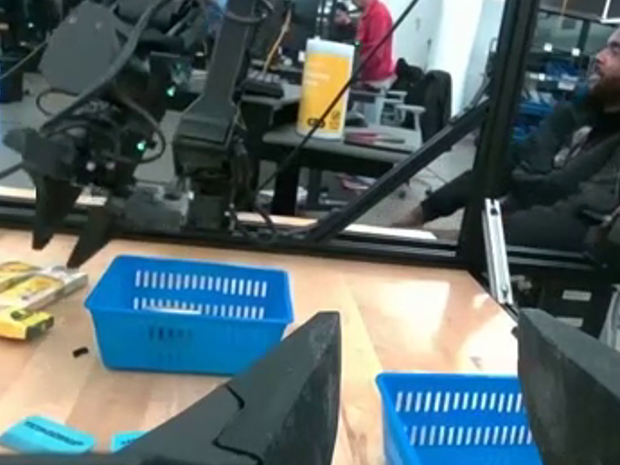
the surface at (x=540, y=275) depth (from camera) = 0.806 meters
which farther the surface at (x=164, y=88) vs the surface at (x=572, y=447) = the surface at (x=164, y=88)
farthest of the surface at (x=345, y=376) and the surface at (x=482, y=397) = the surface at (x=345, y=376)
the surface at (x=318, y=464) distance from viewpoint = 0.085 meters
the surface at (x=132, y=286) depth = 0.545 meters
